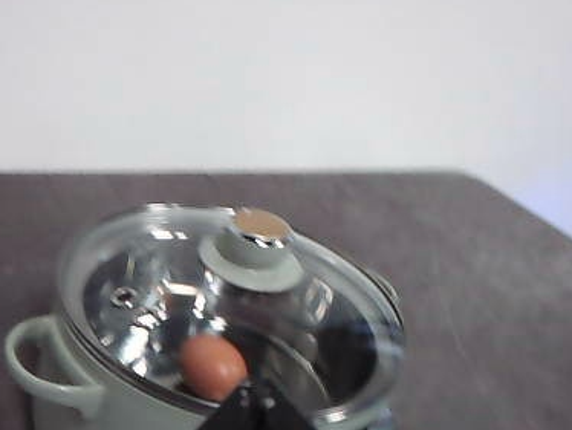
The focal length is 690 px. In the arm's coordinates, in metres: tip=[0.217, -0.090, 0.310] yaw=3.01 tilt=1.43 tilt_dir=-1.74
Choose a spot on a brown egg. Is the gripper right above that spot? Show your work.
Brown egg: pixel (211, 364)
Spot straight below the gripper: below the picture
Gap right in the picture ≈ 0.020 m
Gap up in the picture ≈ 0.316 m
Picture right, in the arm's axes = (cos(yaw), sin(yaw)) = (cos(3.01), sin(3.01)) = (-0.991, 0.131)
Picture up, in the arm's axes = (-sin(yaw), cos(yaw)) = (-0.131, -0.991)
Move = gap right · picture right + gap up · picture up = 0.020 · (-0.991, 0.131) + 0.316 · (-0.131, -0.991) = (-0.061, -0.311) m
Target = tip + move = (0.217, -0.090) + (-0.061, -0.311) = (0.156, -0.401) m
Distance to move = √((-0.061)² + (-0.311)²) = 0.317 m
Lined up (within 0.02 m)? 0.317 ≥ 0.02, so no
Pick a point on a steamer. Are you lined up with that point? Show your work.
Steamer: pixel (155, 401)
Spot straight below the gripper: below the picture
Gap right in the picture ≈ -0.018 m
Gap up in the picture ≈ 0.186 m
Picture right, in the arm's axes = (cos(yaw), sin(yaw)) = (cos(3.01), sin(3.01)) = (-0.991, 0.131)
Picture up, in the arm's axes = (-sin(yaw), cos(yaw)) = (-0.131, -0.991)
Move = gap right · picture right + gap up · picture up = -0.018 · (-0.991, 0.131) + 0.186 · (-0.131, -0.991) = (-0.007, -0.187) m
Target = tip + move = (0.217, -0.090) + (-0.007, -0.187) = (0.210, -0.277) m
Distance to move = √((-0.007)² + (-0.187)²) = 0.187 m
Lined up (within 0.02 m)? 0.187 ≥ 0.02, so no
